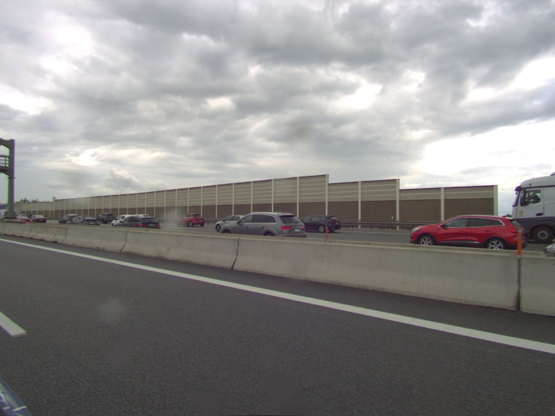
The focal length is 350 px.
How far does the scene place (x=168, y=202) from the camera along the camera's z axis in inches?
2480

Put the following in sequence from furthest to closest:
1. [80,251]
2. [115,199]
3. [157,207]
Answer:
1. [115,199]
2. [157,207]
3. [80,251]

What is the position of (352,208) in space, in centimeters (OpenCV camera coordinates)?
(796, 6, 3697)

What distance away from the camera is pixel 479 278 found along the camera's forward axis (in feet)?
18.5

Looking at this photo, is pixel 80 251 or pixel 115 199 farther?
pixel 115 199

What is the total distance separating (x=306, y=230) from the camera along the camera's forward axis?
16254 millimetres

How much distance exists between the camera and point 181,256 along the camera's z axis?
10.4 metres

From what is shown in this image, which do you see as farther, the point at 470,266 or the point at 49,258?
the point at 49,258

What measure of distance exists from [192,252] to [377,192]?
28.4 meters

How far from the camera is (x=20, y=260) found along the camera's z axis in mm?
11252

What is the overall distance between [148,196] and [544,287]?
7005 centimetres

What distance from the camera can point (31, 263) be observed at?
10534mm

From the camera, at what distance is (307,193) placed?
1613 inches

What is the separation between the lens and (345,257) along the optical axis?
7083 millimetres

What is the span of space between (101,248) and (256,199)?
33.1m

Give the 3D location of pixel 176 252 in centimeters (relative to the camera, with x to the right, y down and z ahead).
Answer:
(-312, 135, 1063)

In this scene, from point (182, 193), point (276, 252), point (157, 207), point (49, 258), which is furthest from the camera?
point (157, 207)

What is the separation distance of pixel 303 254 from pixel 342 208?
30.8m

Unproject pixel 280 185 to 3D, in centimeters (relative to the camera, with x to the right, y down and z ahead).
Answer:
(32, -280, 4366)

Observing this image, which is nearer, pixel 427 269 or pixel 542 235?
pixel 542 235

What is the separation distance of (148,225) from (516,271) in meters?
22.5

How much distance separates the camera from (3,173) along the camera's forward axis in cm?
3122

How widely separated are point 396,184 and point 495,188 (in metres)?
8.12
